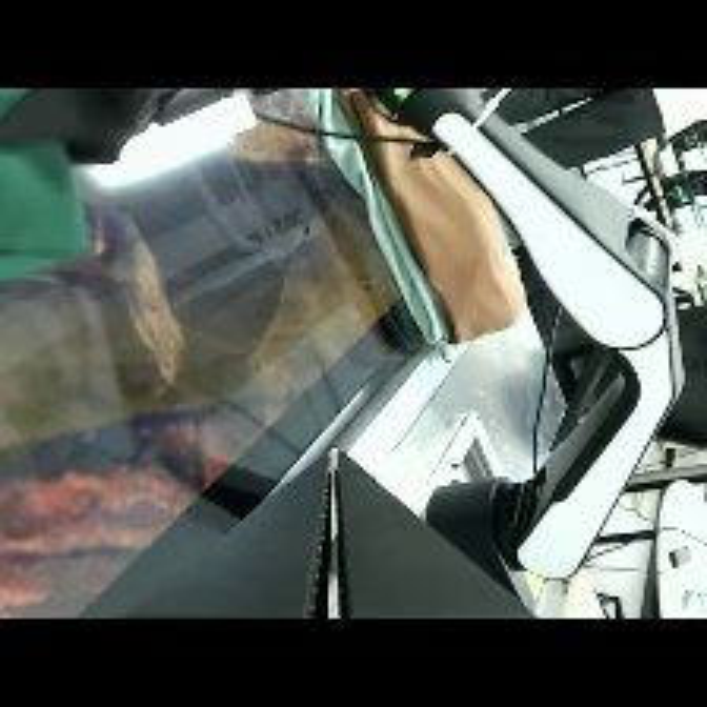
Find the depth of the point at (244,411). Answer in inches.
Its depth is about 23.3 in.
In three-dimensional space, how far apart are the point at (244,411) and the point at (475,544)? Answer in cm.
Approximately 27.1 cm.
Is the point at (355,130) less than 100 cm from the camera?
yep
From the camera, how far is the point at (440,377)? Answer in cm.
It's about 88.1 cm away.
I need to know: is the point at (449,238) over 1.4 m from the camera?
nope
